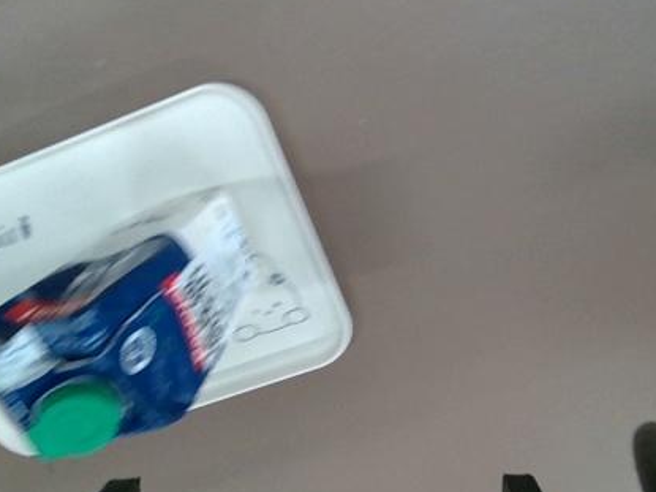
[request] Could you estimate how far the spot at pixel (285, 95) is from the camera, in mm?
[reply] approx. 406 millimeters
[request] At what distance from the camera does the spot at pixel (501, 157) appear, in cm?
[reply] approx. 41.2 centimeters
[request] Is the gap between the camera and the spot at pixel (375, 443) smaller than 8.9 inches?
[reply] nope
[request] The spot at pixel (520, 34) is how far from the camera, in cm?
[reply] approx. 38.4 centimeters
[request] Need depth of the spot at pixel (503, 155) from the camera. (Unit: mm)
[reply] approx. 411 millimeters
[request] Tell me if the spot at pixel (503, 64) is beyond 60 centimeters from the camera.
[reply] nope
